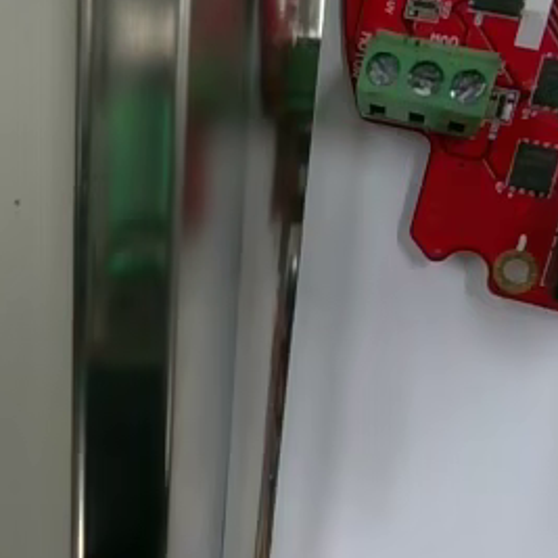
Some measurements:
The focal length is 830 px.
* **the green connector at <402, 80> grasp width:** 1.5 cm.
